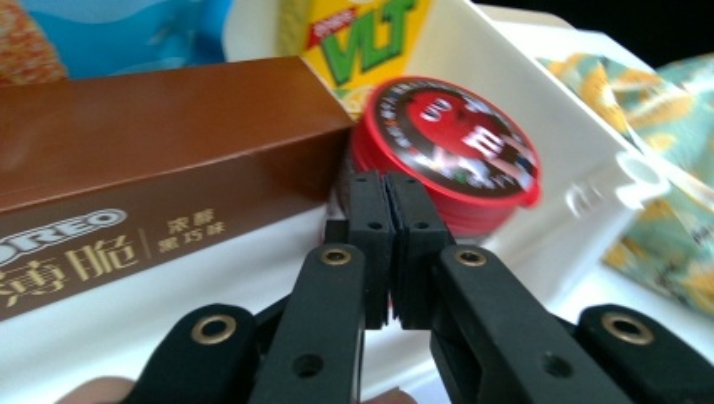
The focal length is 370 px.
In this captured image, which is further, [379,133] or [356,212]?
[379,133]

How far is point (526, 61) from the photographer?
171 millimetres

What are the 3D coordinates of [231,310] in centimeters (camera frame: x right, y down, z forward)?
(-2.2, 1.9, 6.3)

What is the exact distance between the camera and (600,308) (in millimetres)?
62

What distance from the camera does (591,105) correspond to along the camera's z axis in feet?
0.69

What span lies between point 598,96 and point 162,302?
0.797 ft

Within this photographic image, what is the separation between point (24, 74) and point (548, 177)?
0.659ft

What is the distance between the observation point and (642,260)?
0.664ft

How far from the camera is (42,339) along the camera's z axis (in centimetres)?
12.1

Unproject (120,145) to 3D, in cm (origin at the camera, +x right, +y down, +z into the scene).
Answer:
(-7.2, -1.7, 11.0)

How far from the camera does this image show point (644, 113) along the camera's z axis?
20.5cm

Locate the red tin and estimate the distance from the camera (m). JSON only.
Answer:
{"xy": [447, 152], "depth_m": 0.110}

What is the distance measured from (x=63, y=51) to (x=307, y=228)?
110 mm

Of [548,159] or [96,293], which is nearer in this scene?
[96,293]

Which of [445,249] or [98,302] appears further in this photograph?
[98,302]

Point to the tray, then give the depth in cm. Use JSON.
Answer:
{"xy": [591, 142], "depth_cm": 15.0}

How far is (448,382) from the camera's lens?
7.2 centimetres

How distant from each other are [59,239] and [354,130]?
3.75 inches

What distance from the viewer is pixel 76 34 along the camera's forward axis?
0.11 m
